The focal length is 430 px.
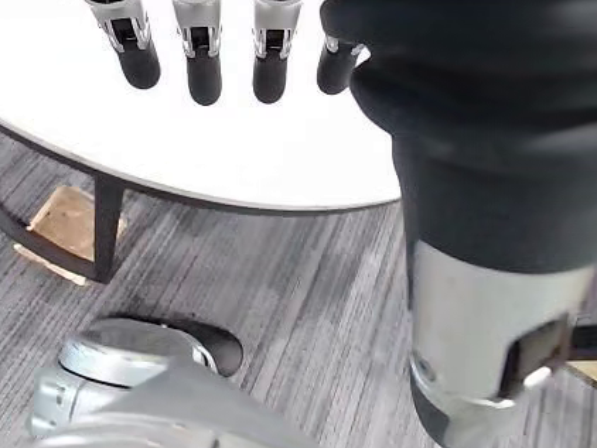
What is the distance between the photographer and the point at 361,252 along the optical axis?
2.349 feet

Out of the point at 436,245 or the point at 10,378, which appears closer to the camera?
the point at 436,245

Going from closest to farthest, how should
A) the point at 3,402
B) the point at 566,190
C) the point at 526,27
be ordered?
1. the point at 526,27
2. the point at 566,190
3. the point at 3,402

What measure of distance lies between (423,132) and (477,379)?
65 millimetres

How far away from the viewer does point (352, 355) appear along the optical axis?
664mm

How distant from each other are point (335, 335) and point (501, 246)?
1.988 feet

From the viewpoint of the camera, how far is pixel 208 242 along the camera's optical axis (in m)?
0.630

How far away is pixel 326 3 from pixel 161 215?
0.587m

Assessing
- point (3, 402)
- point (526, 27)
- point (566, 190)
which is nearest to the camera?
point (526, 27)

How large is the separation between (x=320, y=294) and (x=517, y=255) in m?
0.605

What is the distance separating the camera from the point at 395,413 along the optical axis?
0.659 meters

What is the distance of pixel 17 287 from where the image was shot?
20.89 inches

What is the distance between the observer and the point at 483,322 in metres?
0.090

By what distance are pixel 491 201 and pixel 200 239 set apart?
0.577 meters

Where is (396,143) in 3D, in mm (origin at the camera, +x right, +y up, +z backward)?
(17, 14, -76)

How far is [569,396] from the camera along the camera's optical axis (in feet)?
2.559

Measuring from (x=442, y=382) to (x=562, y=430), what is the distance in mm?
809

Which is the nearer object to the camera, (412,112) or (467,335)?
(412,112)

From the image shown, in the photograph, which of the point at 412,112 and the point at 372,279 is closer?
the point at 412,112

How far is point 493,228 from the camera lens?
3.14 inches

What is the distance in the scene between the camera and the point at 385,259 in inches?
28.65

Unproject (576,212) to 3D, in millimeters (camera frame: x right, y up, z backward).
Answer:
(44, 2, -73)

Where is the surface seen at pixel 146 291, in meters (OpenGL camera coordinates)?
(-0.210, -0.094, -0.579)
